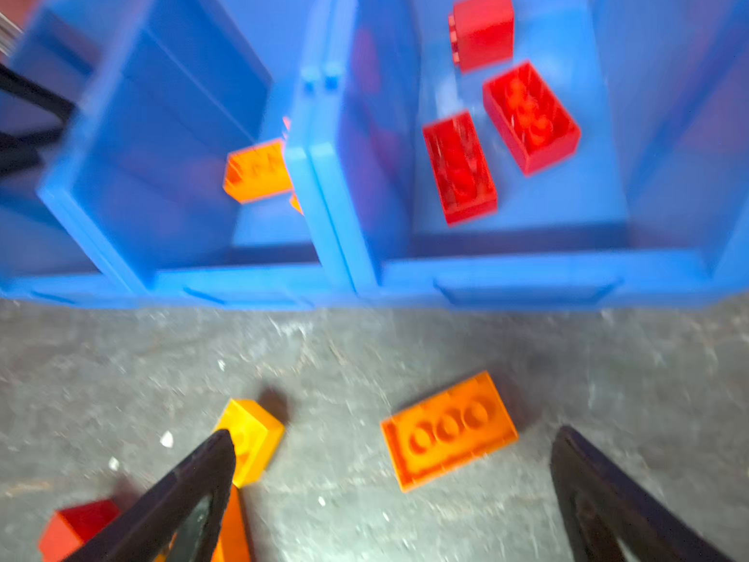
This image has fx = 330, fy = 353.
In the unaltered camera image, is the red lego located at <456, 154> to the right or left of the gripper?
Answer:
Right.
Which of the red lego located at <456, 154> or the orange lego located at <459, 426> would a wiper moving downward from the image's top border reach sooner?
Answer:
The red lego.
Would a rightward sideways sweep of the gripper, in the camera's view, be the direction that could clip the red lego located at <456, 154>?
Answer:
Yes.
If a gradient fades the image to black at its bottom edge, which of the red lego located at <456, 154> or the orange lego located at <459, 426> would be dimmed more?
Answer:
The orange lego.
